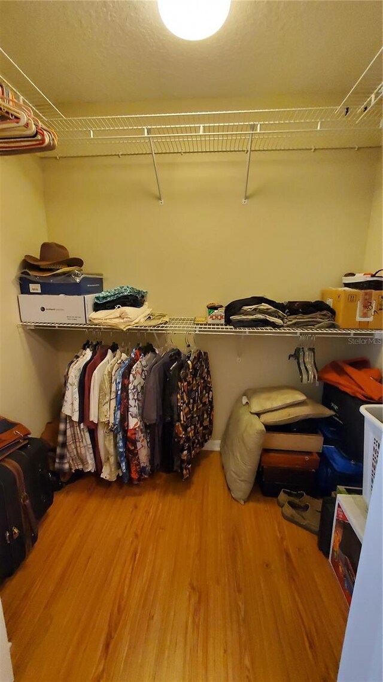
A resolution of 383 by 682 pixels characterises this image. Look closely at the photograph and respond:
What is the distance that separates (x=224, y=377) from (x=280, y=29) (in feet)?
6.33

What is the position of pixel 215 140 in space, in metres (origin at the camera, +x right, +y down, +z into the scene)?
(0.16, -1.28, 1.66)

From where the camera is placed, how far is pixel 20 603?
3.82ft

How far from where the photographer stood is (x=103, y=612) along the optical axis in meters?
1.14

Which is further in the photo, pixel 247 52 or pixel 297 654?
pixel 247 52

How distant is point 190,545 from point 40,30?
2678mm

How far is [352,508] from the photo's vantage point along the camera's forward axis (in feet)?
3.91

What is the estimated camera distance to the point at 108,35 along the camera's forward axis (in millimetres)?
1240

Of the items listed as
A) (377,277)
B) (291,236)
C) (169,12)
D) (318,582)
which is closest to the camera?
(169,12)

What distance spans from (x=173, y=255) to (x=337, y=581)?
6.76 feet

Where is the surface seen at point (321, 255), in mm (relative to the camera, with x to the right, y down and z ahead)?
(893, -590, 1791)

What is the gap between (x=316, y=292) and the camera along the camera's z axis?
1847 millimetres

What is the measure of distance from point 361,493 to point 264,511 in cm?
57

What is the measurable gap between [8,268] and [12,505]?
128 cm

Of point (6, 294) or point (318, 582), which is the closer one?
point (318, 582)

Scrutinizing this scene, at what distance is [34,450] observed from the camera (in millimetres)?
1415

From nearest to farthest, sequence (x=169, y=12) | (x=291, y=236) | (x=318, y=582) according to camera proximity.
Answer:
1. (x=169, y=12)
2. (x=318, y=582)
3. (x=291, y=236)

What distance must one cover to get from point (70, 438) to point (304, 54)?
253 centimetres

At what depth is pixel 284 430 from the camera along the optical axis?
5.75 feet

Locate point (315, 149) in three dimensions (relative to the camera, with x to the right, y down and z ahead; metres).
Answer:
(0.79, -1.23, 1.66)

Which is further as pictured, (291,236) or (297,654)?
(291,236)

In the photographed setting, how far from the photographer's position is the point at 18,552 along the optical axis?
4.08ft

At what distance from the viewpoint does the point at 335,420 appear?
68.9 inches
